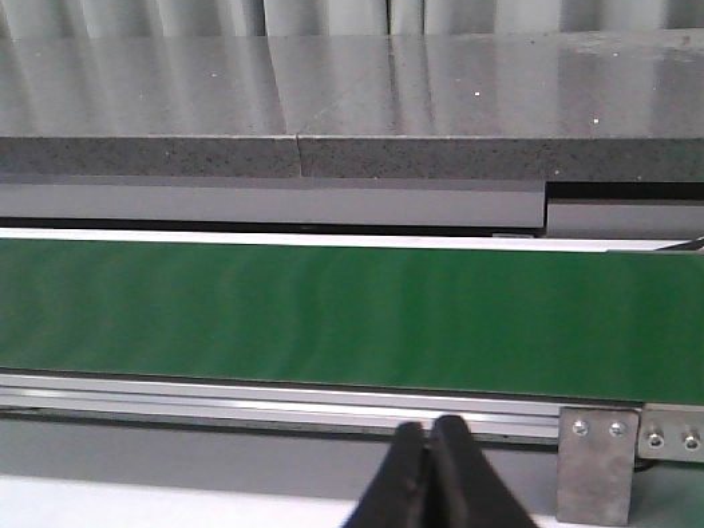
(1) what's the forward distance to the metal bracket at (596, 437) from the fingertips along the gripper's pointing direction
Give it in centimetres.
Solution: 15.2
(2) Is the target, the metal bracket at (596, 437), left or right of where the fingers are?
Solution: right
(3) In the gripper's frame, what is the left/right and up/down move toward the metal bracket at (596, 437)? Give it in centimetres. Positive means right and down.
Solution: [7.1, 9.2]
